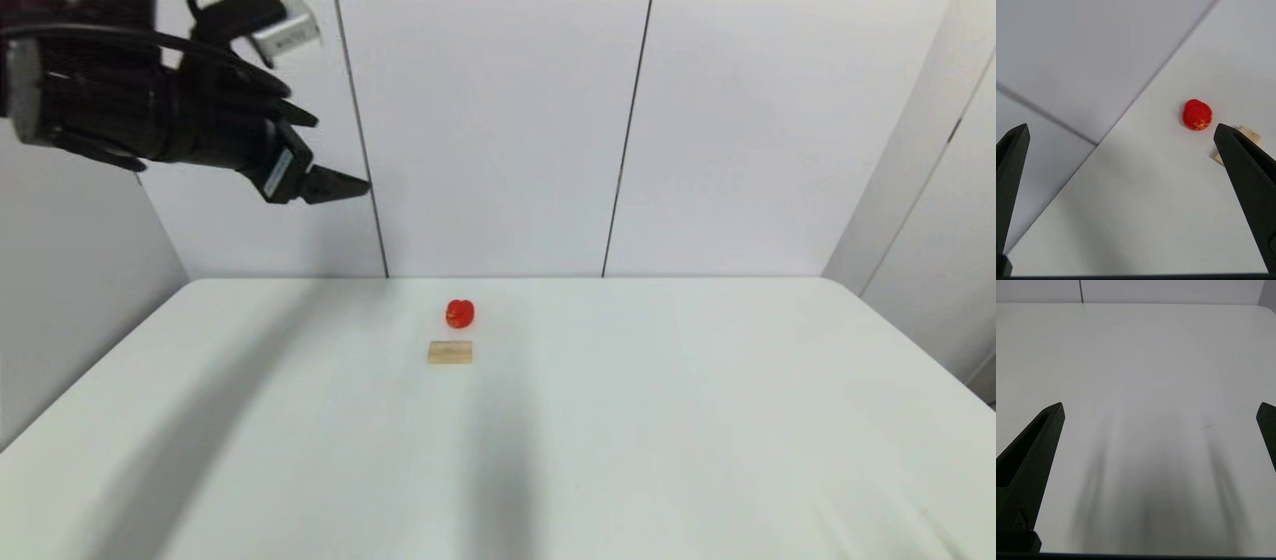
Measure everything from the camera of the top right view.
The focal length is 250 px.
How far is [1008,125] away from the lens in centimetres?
31.4

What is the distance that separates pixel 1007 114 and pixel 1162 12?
11.07 inches

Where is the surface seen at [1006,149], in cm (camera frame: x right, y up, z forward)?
(-5.3, -0.4, 9.6)

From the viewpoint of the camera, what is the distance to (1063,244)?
45.0 centimetres

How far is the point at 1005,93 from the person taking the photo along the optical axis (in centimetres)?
28.7

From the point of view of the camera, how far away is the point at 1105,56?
1.209 feet

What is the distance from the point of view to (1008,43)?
256mm

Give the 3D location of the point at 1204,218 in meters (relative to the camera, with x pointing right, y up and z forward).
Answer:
(0.097, -0.113, 0.373)

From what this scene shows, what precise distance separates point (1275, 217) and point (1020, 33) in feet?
0.920

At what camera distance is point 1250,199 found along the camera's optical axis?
99 mm

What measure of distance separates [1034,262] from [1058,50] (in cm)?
39.4

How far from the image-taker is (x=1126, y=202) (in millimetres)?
428

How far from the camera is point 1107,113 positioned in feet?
1.484

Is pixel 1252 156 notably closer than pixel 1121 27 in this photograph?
Yes

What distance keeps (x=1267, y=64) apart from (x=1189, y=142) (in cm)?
16.8

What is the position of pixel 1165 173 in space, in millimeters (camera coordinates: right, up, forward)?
(47, -56, 418)

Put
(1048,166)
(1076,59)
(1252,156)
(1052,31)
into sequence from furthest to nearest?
(1048,166) → (1076,59) → (1052,31) → (1252,156)

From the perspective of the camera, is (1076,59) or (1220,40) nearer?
(1076,59)

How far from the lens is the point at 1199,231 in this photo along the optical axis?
36.9 cm

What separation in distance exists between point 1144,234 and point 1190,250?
7.3 cm

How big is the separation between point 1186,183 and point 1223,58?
22.2 cm

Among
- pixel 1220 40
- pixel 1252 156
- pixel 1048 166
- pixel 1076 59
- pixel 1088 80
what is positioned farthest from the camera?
pixel 1220 40

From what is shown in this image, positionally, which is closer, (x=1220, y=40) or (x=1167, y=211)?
(x=1167, y=211)
